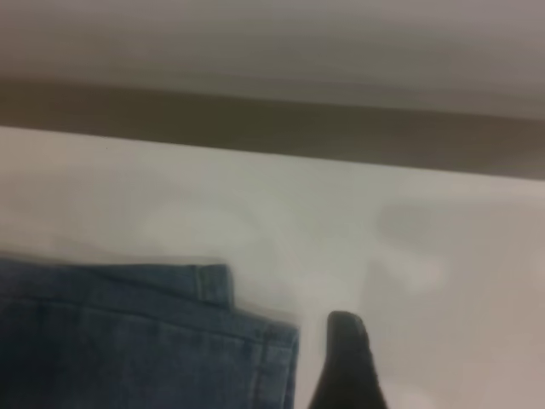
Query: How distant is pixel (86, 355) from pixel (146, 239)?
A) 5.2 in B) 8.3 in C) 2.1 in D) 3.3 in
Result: D
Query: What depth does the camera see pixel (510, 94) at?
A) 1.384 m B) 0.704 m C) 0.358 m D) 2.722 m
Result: C
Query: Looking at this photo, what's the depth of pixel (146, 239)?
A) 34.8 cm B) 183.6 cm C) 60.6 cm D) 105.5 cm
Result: A
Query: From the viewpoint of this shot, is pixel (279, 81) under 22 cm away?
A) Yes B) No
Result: B
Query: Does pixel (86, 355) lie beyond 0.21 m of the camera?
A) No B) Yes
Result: B
